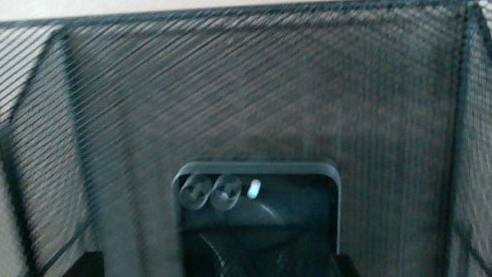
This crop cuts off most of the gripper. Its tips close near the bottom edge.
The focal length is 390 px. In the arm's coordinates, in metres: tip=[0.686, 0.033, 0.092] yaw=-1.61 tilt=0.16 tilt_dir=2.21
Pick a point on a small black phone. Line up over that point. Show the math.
Small black phone: at (257, 232)
Spot straight below the gripper: (240, 200)
Offset right in the picture ~ 0.010 m
Offset up in the picture ~ -0.021 m
Picture right, in the arm's axes = (cos(yaw), sin(yaw)) = (cos(-1.61), sin(-1.61)) = (-0.039, -0.999)
Picture up, in the arm's axes = (-sin(yaw), cos(yaw)) = (0.999, -0.039)
Move = offset right * picture right + offset up * picture up = 0.010 * (-0.039, -0.999) + (-0.021) * (0.999, -0.039) = (-0.021, -0.009) m
Goal = tip + move = (0.686, 0.033) + (-0.021, -0.009) = (0.665, 0.024) m
Length of the move = sqrt((-0.021)**2 + (-0.009)**2) = 0.023 m
Lined up before moving (within 0.02 m)? 0.023 >= 0.02, so no
